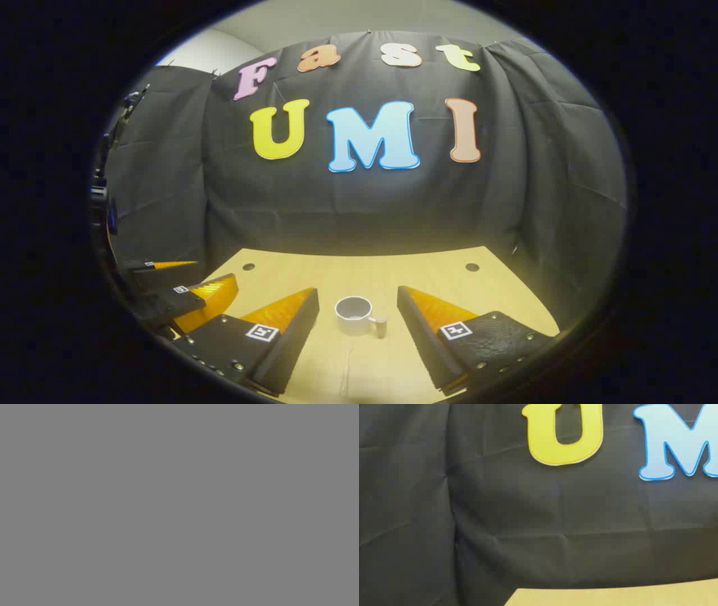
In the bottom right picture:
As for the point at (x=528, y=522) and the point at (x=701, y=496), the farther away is the point at (x=528, y=522).
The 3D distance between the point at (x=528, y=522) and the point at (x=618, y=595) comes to 49.4 centimeters.
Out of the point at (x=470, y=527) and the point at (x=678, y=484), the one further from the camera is the point at (x=470, y=527).
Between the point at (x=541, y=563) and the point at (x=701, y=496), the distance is 70.8 centimeters.
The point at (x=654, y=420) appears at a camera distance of 66.2 centimeters.
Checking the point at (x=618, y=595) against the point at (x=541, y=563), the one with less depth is the point at (x=618, y=595).
